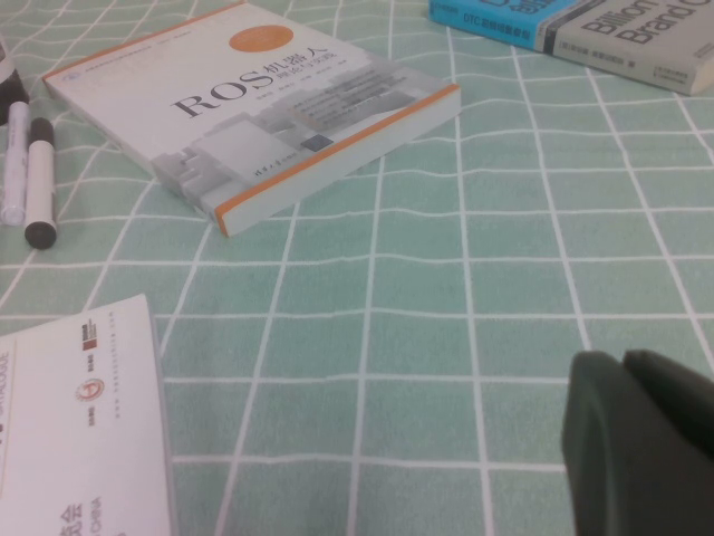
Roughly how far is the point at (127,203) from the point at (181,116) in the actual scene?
They're about 7.5 cm apart.

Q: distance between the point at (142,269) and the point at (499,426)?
Close to 19.5 cm.

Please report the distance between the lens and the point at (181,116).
Depth: 43.0 cm.

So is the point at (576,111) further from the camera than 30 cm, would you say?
Yes

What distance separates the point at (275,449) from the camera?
Depth: 25.4 cm.

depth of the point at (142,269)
34.5 cm.

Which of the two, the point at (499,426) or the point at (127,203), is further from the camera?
My answer is the point at (127,203).

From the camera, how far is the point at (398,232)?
34.9 cm, roughly.

